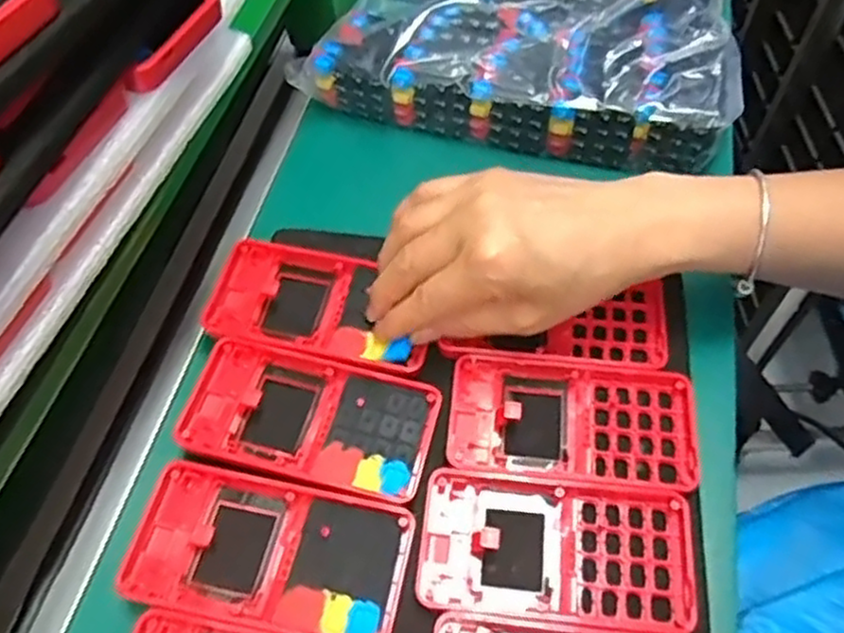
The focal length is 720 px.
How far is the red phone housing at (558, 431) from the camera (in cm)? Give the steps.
Opposite edges: (449, 412), (697, 434)
Physical size: about 12.6 cm
Size in pixels = sqrt((697 - 449)^2 + (434 - 412)^2) = 249 px
Depth = focal length * physical size / size in pixels = 720 * 12.6 / 249 = 36.4 cm
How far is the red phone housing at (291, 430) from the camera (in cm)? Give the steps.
Opposite edges: (192, 391), (428, 450)
Physical size: about 12.2 cm
Size in pixels = sqrt((428 - 192)^2 + (450 - 391)^2) = 243 px
Depth = focal length * physical size / size in pixels = 720 * 12.2 / 243 = 36.1 cm
